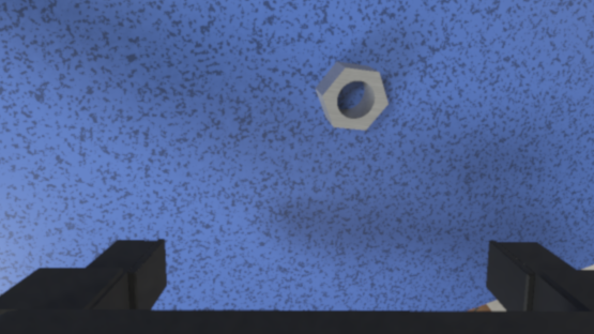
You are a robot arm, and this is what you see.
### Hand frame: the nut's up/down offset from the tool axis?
Up by 4.7 cm

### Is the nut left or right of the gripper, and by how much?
Right by 2.5 cm

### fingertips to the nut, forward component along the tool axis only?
Roughly 9.2 cm

